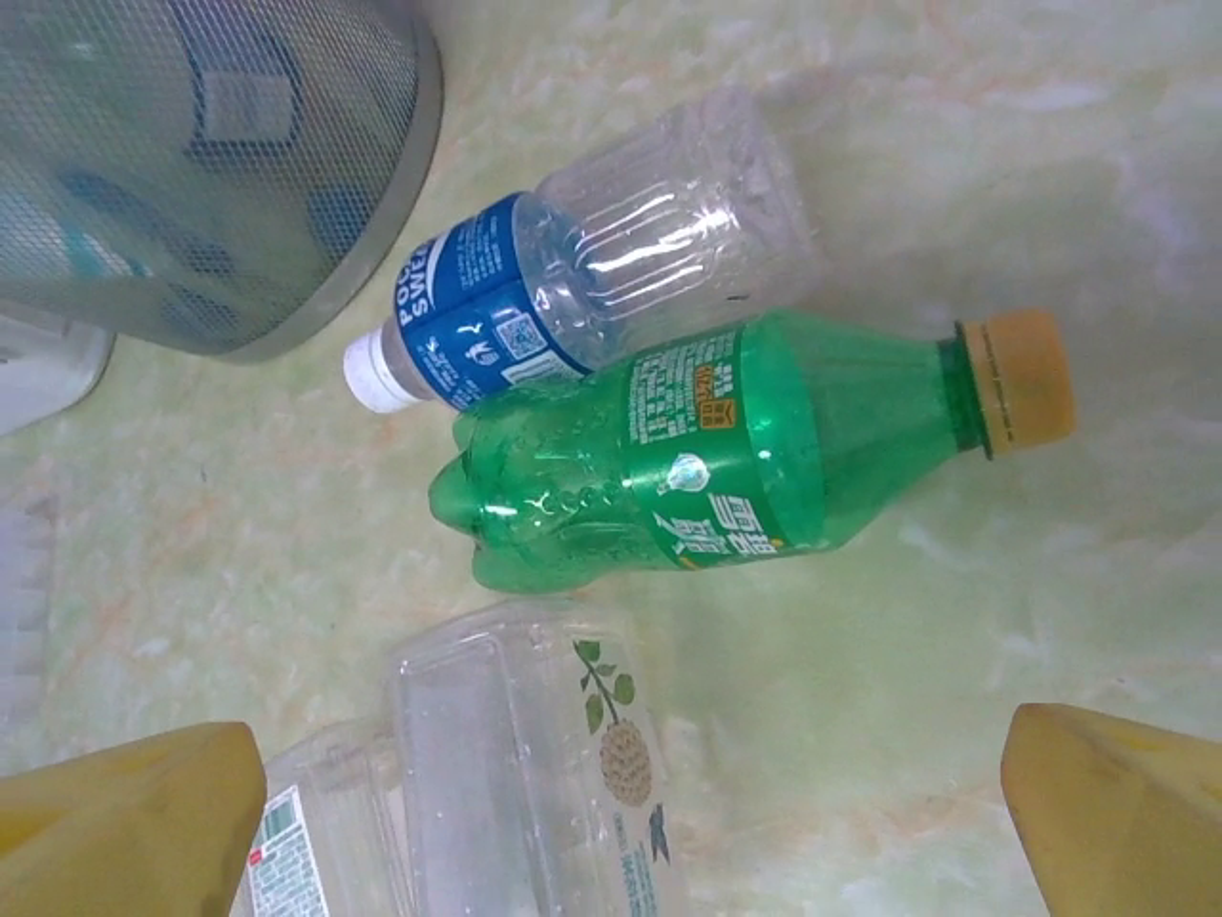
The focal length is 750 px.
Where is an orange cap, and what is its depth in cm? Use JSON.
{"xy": [1016, 352], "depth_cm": 15.3}
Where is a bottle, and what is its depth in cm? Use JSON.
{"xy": [753, 440], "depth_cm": 16.2}
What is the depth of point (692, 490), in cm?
17.0
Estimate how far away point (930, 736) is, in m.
0.18
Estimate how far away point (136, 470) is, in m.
0.41
